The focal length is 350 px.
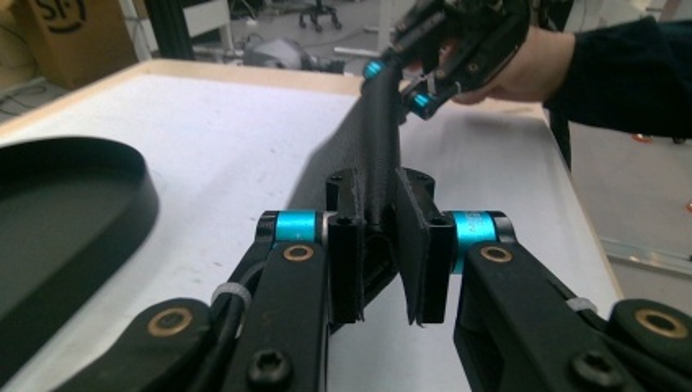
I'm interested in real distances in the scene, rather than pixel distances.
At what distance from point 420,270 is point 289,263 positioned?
3.2cm

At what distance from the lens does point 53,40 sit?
187.6cm

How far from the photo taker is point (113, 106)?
1.270 feet

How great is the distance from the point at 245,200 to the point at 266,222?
0.176 metres

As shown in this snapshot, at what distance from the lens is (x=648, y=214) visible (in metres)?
1.313

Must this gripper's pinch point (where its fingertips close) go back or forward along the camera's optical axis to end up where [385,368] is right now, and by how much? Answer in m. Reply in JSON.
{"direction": "forward", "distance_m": 0.049}

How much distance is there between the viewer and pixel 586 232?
23.4 cm

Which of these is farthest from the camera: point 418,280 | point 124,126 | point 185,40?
point 185,40

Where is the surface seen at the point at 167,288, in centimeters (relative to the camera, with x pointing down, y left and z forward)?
(5.2, 9.9, 19.5)

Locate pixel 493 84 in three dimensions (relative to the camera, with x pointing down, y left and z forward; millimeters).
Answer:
(-93, -126, 297)

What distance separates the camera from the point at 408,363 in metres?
0.163

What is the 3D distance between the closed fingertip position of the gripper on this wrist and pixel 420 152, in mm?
215

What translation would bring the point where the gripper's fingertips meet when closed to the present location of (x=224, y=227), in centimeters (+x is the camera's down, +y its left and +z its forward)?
(1.6, 9.1, 12.2)

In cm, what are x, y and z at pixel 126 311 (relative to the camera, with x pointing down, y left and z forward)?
(6.1, 11.4, 18.3)

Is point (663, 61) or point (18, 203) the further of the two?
point (663, 61)

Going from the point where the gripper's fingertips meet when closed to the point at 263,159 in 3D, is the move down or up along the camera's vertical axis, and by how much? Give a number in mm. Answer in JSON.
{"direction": "up", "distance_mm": 37}

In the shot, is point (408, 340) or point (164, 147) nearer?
point (408, 340)

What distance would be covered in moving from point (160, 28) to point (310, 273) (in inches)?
51.89

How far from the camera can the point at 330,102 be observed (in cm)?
39.6

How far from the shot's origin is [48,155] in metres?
0.272

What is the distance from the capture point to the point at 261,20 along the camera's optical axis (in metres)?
3.480

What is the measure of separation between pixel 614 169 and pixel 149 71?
182.0cm

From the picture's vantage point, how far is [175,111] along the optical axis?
0.376 m

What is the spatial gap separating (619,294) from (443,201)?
0.115 m

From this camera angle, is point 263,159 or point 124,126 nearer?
point 263,159

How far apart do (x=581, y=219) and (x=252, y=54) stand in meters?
1.875

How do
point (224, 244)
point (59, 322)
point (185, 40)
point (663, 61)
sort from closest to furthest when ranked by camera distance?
point (59, 322), point (224, 244), point (663, 61), point (185, 40)
